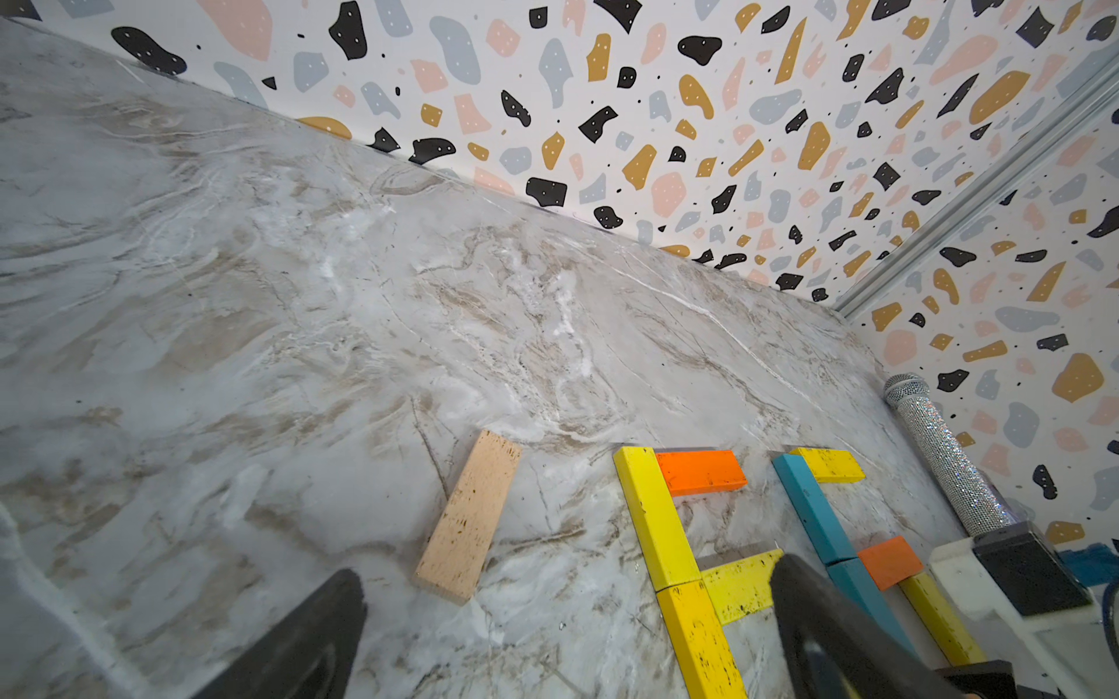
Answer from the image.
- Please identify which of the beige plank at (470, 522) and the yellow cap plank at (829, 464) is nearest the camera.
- Closer: the beige plank
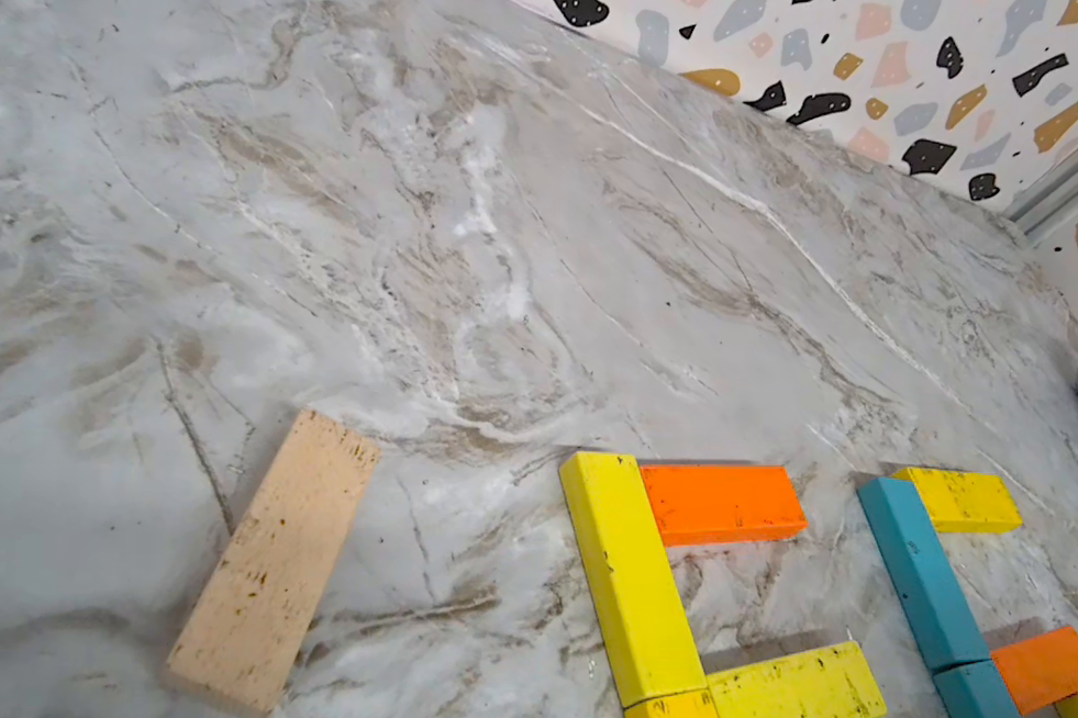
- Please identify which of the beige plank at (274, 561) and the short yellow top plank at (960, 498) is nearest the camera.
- Closer: the beige plank
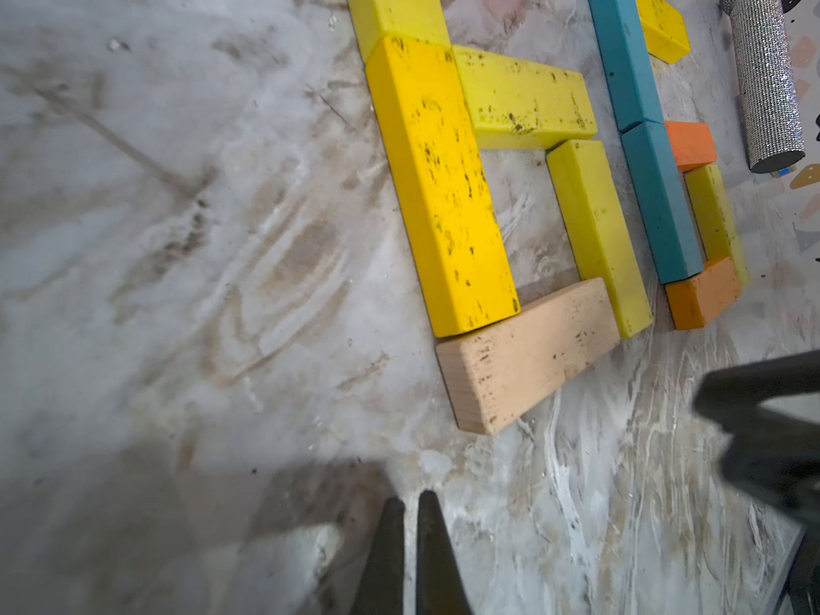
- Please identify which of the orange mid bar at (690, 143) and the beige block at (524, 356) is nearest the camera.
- Closer: the beige block
